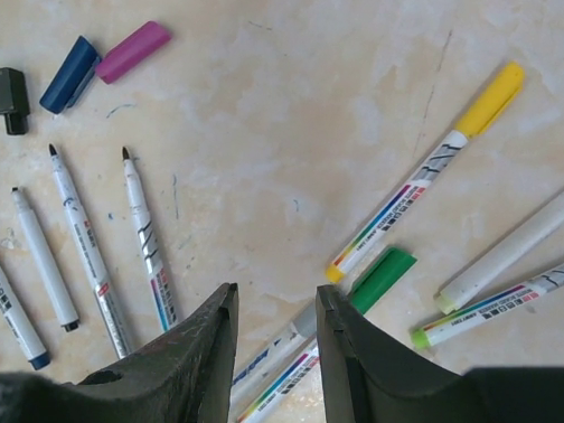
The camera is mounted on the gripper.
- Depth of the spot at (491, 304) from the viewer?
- About 225 millimeters from the camera.
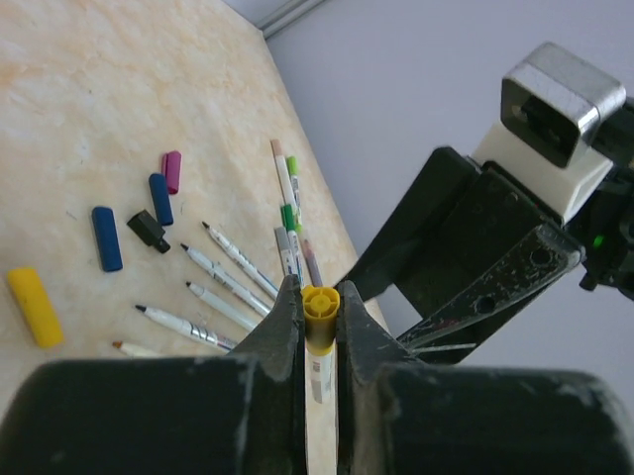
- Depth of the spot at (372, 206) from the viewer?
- About 759 millimeters from the camera.
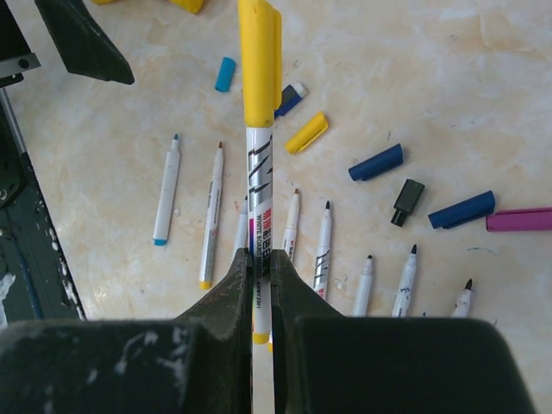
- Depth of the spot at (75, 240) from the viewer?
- About 391 millimeters from the camera.
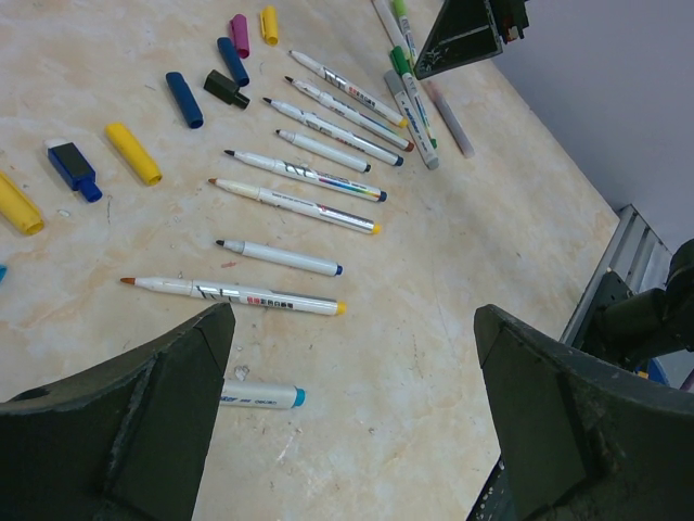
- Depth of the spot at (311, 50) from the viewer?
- About 411 millimeters from the camera.
